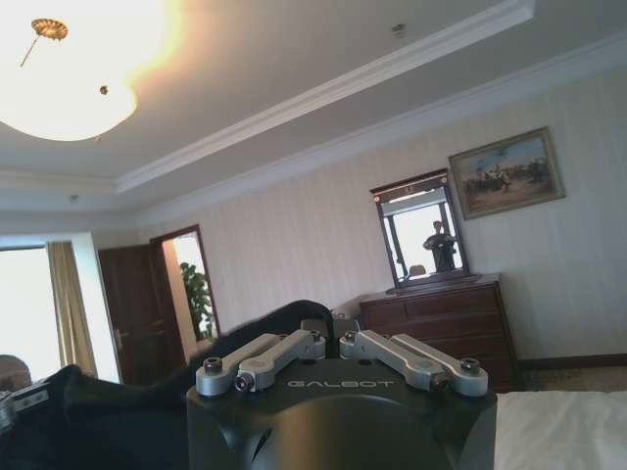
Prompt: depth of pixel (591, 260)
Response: roughly 304 cm

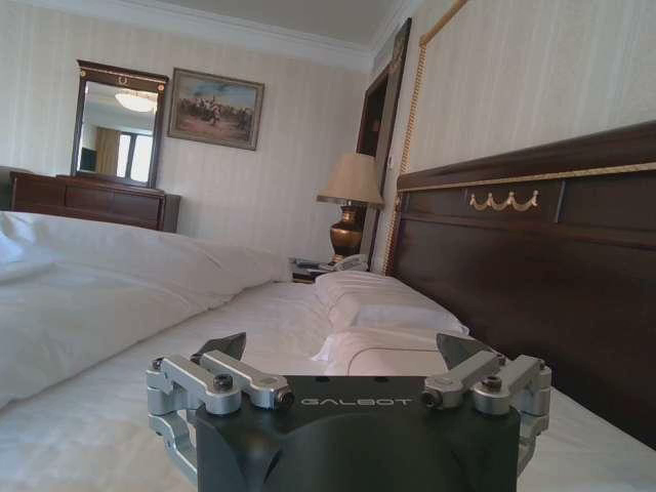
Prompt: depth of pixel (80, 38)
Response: roughly 342 cm

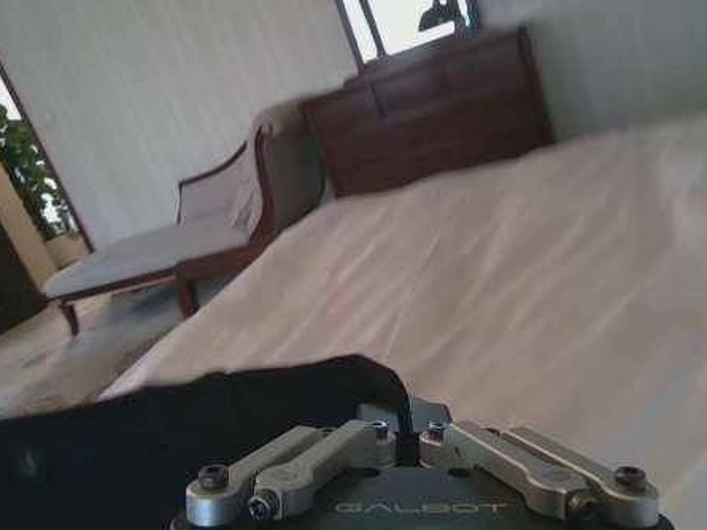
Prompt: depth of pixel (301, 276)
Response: roughly 125 cm

